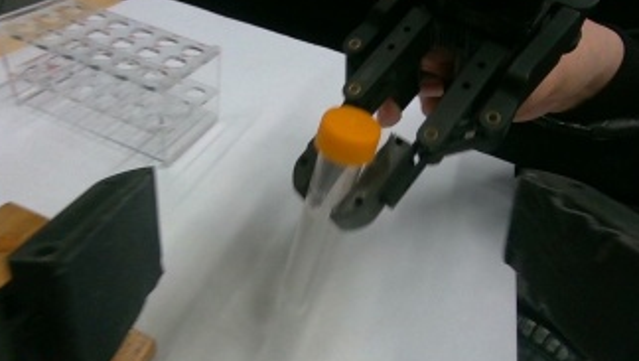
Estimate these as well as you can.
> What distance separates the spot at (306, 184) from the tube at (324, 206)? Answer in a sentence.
It's about 14 millimeters.
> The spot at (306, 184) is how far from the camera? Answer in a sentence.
It's roughly 169 millimeters from the lens.
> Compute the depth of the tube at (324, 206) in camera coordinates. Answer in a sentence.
I'd estimate 161 millimeters.
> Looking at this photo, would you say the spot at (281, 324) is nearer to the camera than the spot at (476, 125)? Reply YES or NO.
NO.
